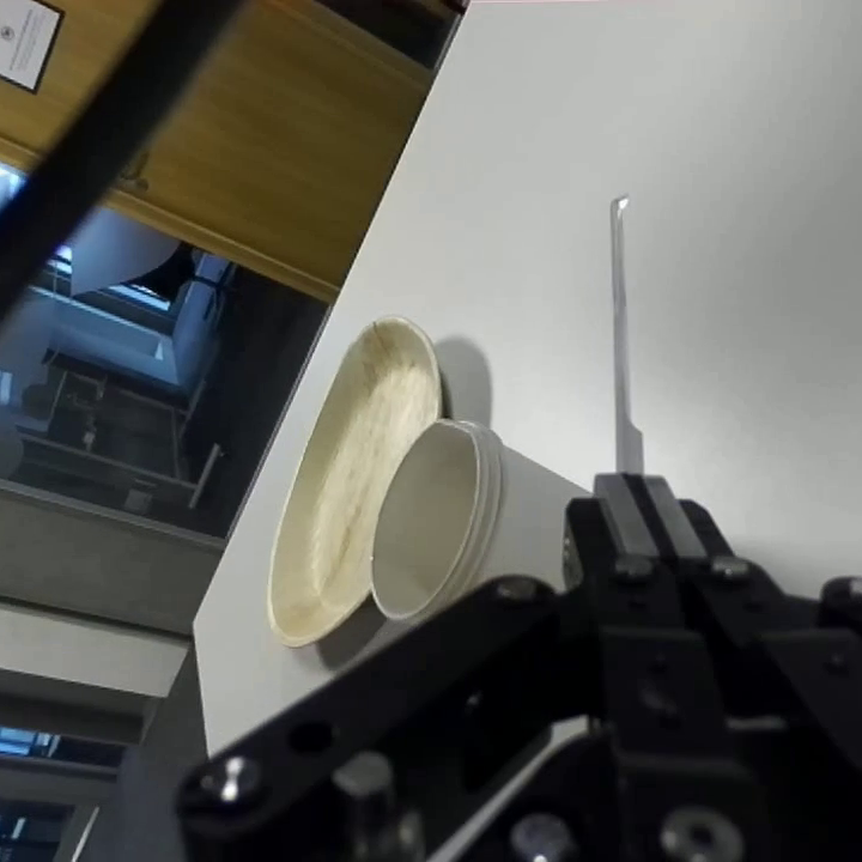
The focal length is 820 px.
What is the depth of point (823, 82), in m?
0.348
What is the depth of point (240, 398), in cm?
462.6
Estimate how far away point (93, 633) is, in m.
3.797
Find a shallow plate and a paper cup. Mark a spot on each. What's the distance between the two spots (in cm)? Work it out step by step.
Shallow plate: pixel (380, 411), depth ~ 63.7 cm
Paper cup: pixel (497, 534), depth ~ 27.5 cm
Difference in the image plane ~ 9.4 cm
Depth difference = 63.7 - 27.5 = 36.2 cm
Distance = sqrt(difference in the image plane**2 + depth difference**2) = sqrt(9.4**2 + 36.2**2) = 37.4 cm
